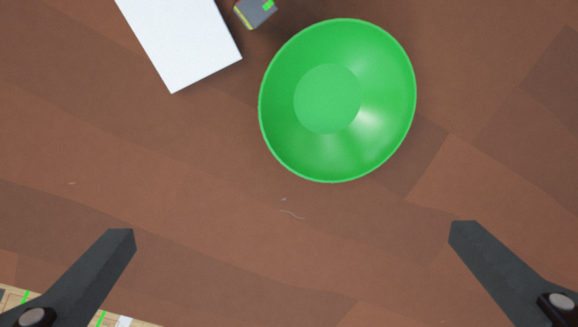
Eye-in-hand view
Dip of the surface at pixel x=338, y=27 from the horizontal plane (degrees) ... 55 deg
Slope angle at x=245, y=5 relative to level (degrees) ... 1 deg
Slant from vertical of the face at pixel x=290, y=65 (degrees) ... 48 deg
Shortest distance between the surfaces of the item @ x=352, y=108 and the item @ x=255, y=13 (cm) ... 1.7 centimetres
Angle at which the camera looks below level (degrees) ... 67 deg
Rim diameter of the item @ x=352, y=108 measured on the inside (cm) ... 9.8 centimetres
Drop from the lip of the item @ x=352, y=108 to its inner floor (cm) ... 2.6 centimetres
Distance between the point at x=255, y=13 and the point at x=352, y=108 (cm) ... 10.3 centimetres
